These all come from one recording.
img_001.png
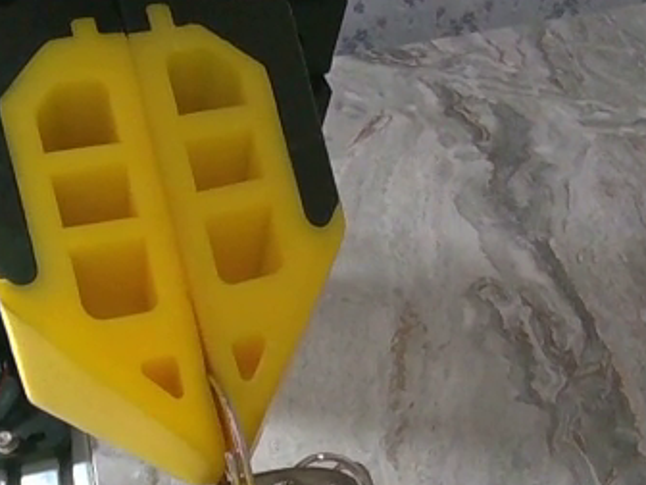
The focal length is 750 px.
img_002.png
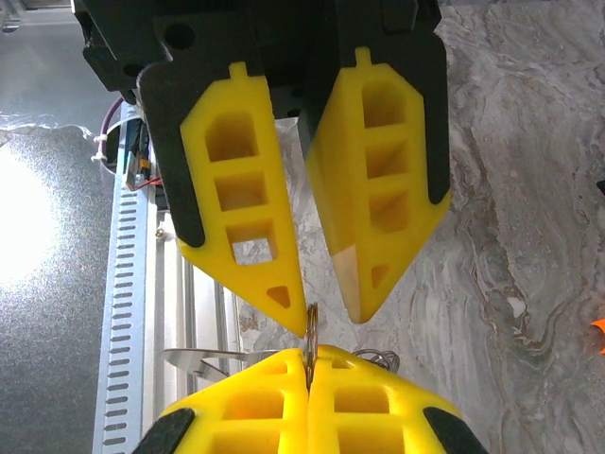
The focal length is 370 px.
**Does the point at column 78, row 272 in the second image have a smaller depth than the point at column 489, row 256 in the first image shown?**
yes

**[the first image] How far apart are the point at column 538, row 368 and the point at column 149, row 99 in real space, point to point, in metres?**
0.410

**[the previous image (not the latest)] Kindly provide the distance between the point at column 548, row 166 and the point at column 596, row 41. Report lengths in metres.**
0.202

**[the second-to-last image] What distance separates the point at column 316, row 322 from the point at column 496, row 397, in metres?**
0.122

